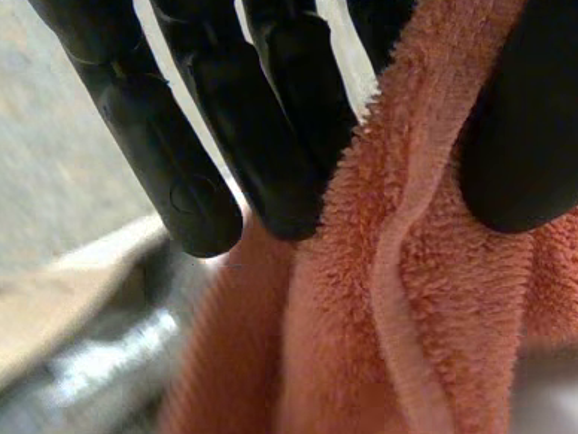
- Would you say the surface at (96, 234) or the surface at (2, 334) is farther from the camera?
- The surface at (96, 234)
- Is the surface at (14, 410) more remote from the camera than the surface at (17, 42)? True or false?
- False
- what is distance between the surface at (24, 397) and the surface at (37, 155)
- About 15.5 inches
- If you stretched a string from the surface at (2, 334) straight to the surface at (96, 234), how long would it be?
- About 13.2 inches
- Find the distance between the surface at (24, 397) and the camera.
- About 7.9 inches
